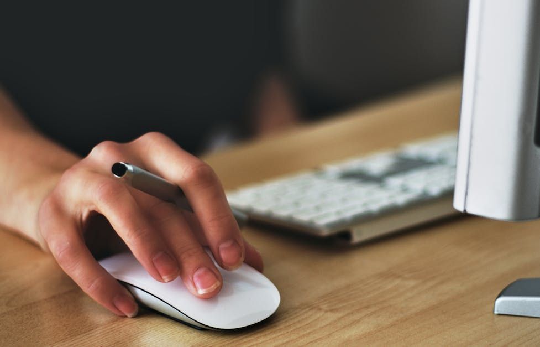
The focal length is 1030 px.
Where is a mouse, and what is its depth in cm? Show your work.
Location: (192, 309)
Edges: (100, 264), (276, 309)
Apparent span = √((276 - 100)² + (309 - 264)²) = 182 px
Physical span ≈ 10.2 cm
Distance from the camera = focal length · physical span / apparent span = 1030 · 10.2 / 182 = 57.7 cm
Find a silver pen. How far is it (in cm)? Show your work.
Location: (159, 187)
Edges: (111, 167), (245, 222)
Apparent span = √((245 - 111)² + (222 - 167)²) = 145 px
Physical span ≈ 8.2 cm
Distance from the camera = focal length · physical span / apparent span = 1030 · 8.2 / 145 = 58.2 cm
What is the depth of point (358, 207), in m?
0.70
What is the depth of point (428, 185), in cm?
74.5
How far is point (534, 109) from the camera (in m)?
0.55
